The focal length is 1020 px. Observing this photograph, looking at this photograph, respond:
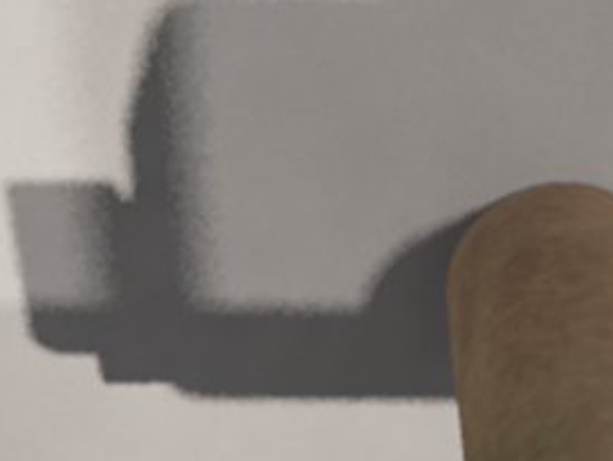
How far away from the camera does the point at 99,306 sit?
0.532 ft

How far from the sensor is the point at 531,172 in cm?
14.8

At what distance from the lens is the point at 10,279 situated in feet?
0.53

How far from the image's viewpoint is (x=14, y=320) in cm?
16.4

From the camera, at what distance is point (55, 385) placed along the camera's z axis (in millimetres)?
169

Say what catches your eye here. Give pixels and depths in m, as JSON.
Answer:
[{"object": "tray", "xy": [279, 131], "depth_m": 0.148}]

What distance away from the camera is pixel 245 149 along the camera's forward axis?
15.0cm

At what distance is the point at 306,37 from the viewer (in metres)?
0.14

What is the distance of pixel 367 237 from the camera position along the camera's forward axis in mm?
154
